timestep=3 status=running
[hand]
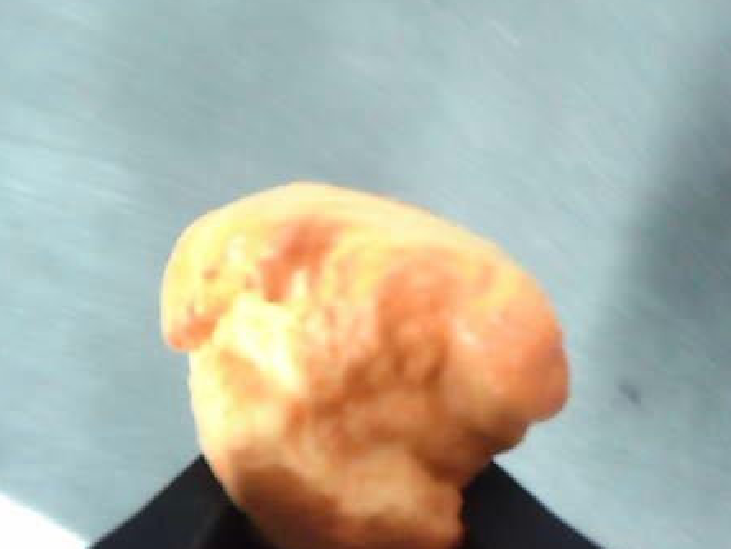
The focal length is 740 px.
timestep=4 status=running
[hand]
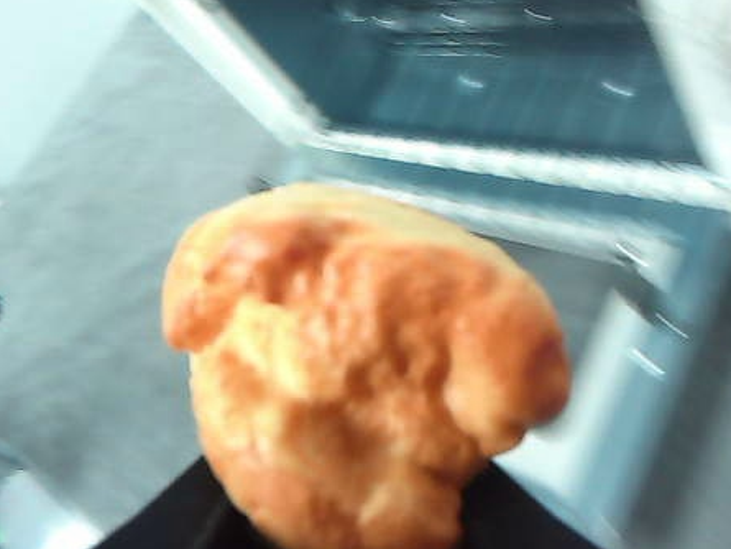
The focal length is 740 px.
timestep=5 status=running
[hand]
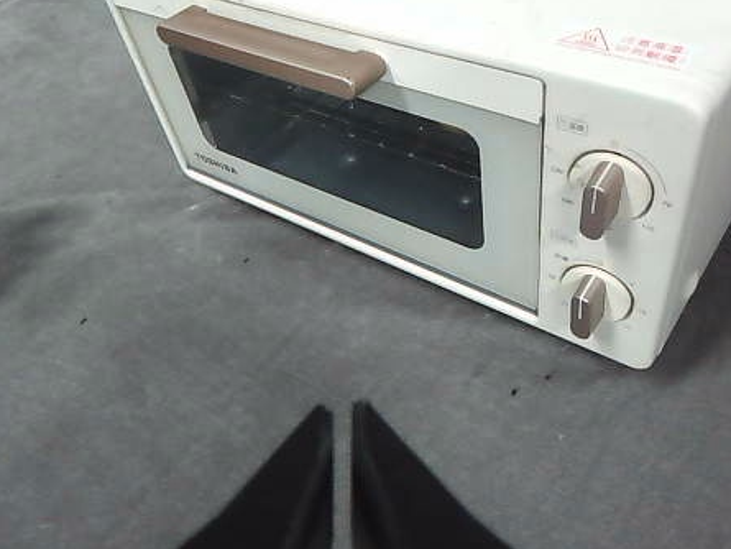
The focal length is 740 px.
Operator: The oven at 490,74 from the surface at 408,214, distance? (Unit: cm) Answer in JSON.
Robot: {"estimate_cm": 14.9}
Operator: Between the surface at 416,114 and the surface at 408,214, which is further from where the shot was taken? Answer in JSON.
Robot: {"estimate": "surface at 408,214"}
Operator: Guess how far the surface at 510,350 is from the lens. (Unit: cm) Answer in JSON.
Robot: {"estimate_cm": 45.6}
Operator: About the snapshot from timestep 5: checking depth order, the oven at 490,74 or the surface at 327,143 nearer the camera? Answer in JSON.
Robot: {"estimate": "oven at 490,74"}
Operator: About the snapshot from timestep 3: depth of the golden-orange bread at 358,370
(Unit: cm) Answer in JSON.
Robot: {"estimate_cm": 7.8}
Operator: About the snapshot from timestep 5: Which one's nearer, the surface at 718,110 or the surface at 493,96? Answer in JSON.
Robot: {"estimate": "surface at 718,110"}
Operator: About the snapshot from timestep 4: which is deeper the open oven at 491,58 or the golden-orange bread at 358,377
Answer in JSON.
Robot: {"estimate": "open oven"}
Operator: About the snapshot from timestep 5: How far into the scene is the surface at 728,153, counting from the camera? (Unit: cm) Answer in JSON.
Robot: {"estimate_cm": 34.1}
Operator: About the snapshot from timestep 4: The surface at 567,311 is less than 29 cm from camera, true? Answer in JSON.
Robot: {"estimate": false}
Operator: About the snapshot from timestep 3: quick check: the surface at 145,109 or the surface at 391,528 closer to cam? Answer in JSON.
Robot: {"estimate": "surface at 391,528"}
